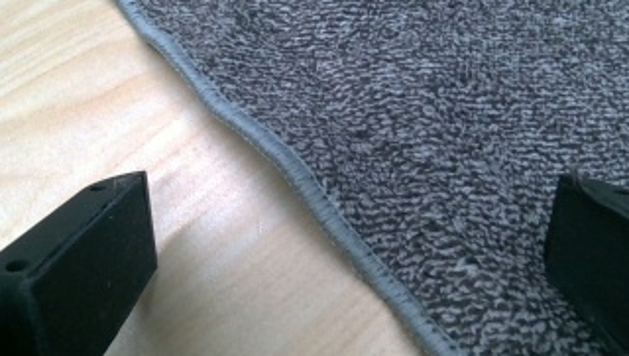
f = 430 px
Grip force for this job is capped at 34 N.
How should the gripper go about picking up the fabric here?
Pinch it gently by its stitched edge and lift slowly so it doesn't slip or bunch up.
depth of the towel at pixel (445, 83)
About 10.7 centimeters.
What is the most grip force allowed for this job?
The grip force may go up to 34 N.
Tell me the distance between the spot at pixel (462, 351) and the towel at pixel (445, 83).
About 6.2 centimeters.
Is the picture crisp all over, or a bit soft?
A bit soft and grainy.
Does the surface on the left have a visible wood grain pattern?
Yes, it does.
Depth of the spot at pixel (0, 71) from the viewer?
About 12.4 centimeters.
